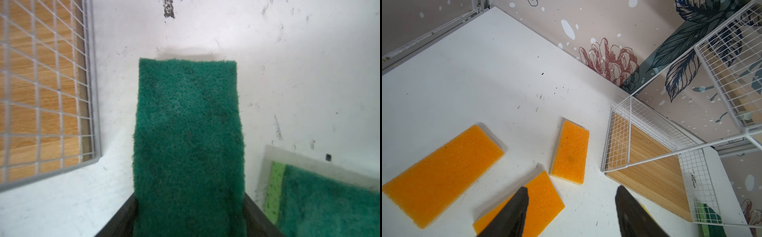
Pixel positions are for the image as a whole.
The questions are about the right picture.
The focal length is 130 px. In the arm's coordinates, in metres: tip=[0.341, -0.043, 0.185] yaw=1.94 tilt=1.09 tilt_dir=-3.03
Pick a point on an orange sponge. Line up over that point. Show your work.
Orange sponge: at (544, 201)
Going straight down, the gripper lands at: (523, 201)
Offset right in the image ≈ 0.032 m
Offset up in the image ≈ -0.001 m
Image right, in the arm's axes = (cos(yaw), sin(yaw)) = (cos(1.94), sin(1.94)) = (-0.361, 0.933)
Image up, in the arm's axes = (-sin(yaw), cos(yaw)) = (-0.933, -0.361)
Move = offset right · image right + offset up · image up = 0.032 · (-0.361, 0.933) + (-0.001) · (-0.933, -0.361) = (-0.011, 0.030) m
New position = tip + move = (0.341, -0.043) + (-0.011, 0.030) = (0.330, -0.013) m
Length of the move = √((-0.011)² + 0.030²) = 0.032 m
Lined up already (within 0.02 m)? 0.032 ≥ 0.02, so no
